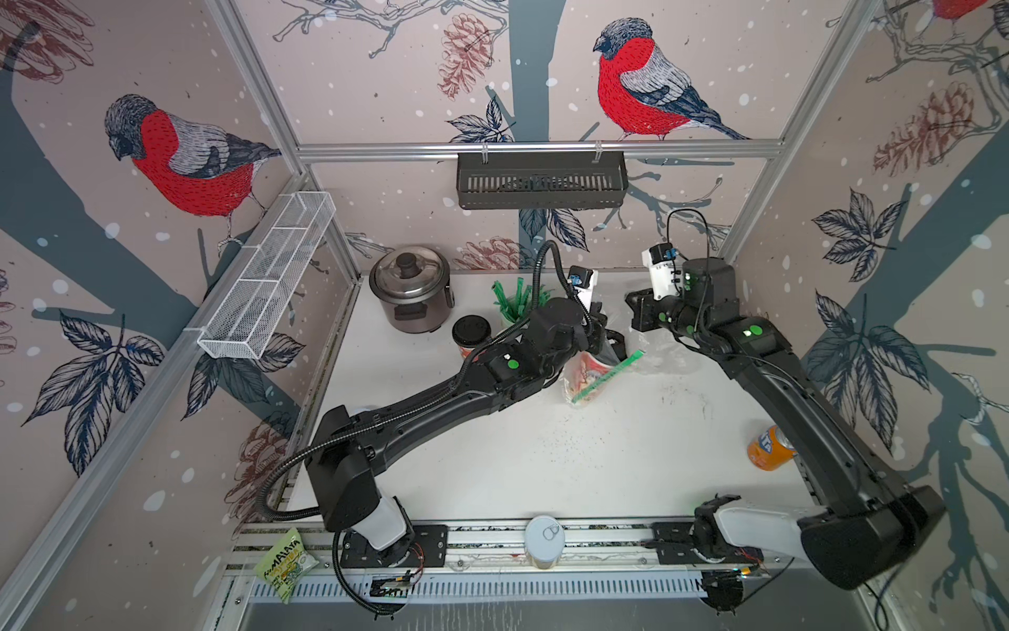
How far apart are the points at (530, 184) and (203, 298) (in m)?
0.79
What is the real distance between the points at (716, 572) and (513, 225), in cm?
95.1
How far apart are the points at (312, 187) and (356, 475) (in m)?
0.86
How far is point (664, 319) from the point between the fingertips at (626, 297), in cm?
13.0
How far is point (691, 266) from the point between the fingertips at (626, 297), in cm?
20.3
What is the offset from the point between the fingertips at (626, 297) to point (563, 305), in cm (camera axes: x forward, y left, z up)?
-21.0, 14.9, -1.4
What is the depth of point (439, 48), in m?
0.81
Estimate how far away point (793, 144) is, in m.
0.91
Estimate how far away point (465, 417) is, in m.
0.50
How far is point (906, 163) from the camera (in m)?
0.63
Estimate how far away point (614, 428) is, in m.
0.91
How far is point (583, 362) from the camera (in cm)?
77.7
